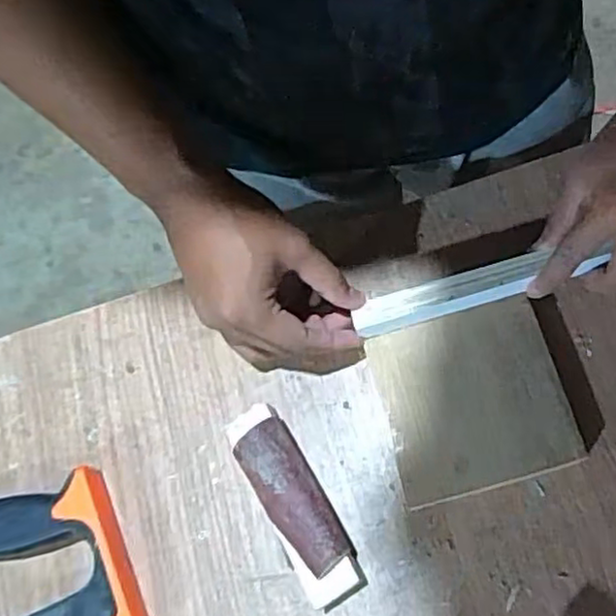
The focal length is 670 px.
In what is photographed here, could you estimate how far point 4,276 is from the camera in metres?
1.527

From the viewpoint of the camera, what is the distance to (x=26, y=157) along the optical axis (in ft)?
5.338

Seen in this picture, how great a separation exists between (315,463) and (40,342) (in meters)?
0.220

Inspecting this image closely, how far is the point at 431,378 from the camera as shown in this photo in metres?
0.446

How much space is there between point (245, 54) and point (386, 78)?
7.9 centimetres

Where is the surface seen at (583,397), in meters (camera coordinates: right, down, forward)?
(0.192, 0.062, 0.430)

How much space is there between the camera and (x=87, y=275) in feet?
4.892

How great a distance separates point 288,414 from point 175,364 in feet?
0.298

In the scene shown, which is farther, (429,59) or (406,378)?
(406,378)

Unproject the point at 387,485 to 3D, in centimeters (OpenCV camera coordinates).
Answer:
(5.8, 11.6, 44.5)

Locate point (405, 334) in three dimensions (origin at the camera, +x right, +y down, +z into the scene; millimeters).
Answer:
(72, 17, 458)

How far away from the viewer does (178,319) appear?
0.529 meters

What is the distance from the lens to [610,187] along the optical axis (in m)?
0.375

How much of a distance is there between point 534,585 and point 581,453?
8.6 centimetres

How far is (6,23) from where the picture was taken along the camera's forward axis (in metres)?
0.390

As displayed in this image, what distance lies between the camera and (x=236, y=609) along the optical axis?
0.445 m

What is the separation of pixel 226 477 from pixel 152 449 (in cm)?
5.6

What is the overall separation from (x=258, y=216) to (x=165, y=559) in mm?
225

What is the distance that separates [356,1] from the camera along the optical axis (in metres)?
0.354
